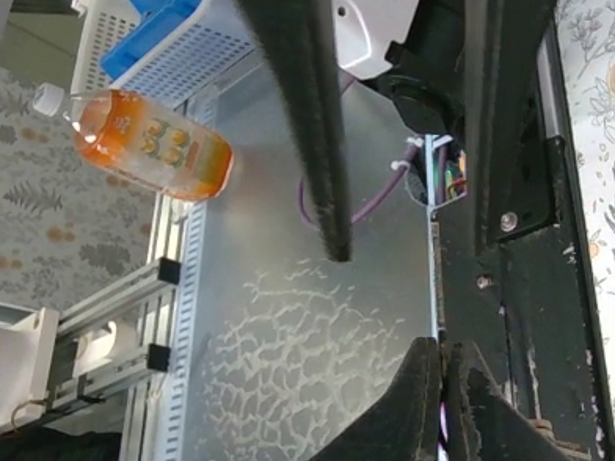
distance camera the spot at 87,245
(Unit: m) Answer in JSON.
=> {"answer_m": 2.261}
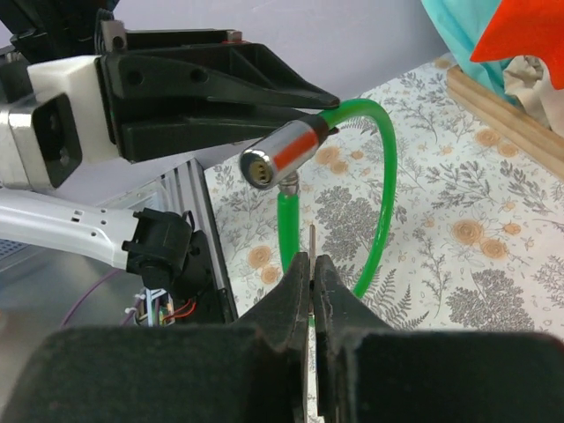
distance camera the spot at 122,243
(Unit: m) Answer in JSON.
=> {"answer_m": 0.473}
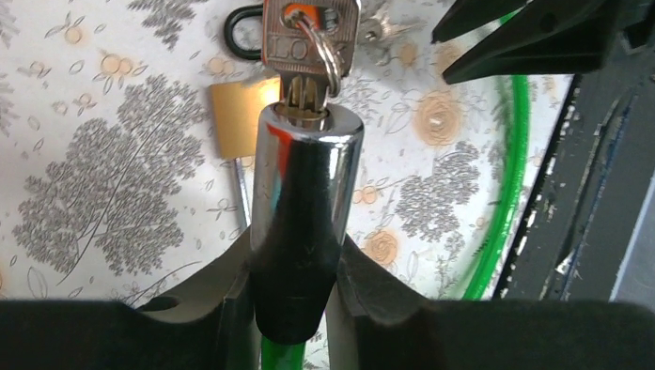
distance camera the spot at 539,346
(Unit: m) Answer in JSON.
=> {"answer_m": 0.033}
